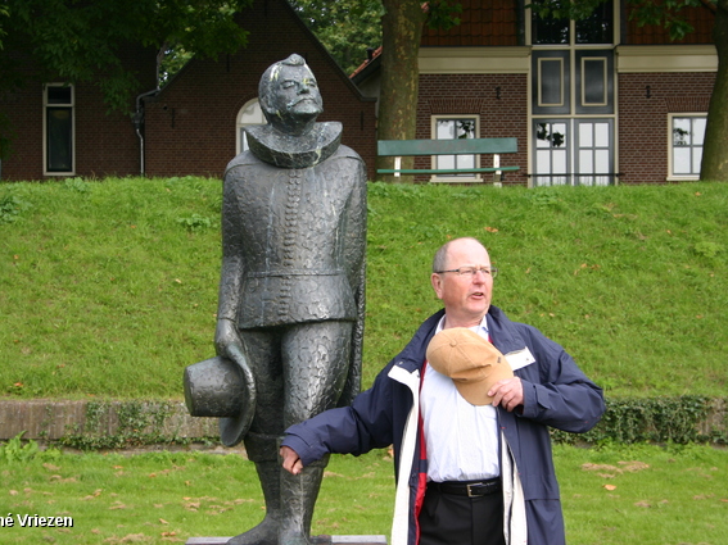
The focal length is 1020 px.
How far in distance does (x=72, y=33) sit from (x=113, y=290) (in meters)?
9.75

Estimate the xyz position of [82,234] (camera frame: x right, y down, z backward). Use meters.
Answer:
(-3.49, -0.48, -12.71)

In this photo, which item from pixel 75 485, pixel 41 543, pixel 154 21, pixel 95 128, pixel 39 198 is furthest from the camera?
pixel 95 128

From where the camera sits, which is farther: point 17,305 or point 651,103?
point 651,103

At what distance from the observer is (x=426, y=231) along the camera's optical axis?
1301cm

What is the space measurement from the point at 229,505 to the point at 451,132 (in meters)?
19.3

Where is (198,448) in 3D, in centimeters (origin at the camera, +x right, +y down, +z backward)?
(-145, 154, -895)

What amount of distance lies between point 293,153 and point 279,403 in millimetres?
1136

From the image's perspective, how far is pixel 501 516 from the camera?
3.44m

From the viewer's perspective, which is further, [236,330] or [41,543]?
[41,543]

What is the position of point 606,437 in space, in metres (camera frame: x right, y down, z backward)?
(2.17, 1.48, -9.19)

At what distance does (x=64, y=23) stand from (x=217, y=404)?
656 inches

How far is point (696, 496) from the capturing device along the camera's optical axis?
25.2 ft

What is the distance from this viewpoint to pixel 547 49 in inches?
1037

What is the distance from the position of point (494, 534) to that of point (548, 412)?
1.53 ft

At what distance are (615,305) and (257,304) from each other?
778 centimetres

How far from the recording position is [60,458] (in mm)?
8676

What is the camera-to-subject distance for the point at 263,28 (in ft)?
82.1

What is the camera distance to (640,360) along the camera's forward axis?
10473 millimetres

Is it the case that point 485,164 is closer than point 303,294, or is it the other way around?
point 303,294

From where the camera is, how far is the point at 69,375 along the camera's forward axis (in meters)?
9.84

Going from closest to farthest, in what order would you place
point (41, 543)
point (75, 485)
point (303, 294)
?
1. point (303, 294)
2. point (41, 543)
3. point (75, 485)

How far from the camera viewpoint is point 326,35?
34.6 m
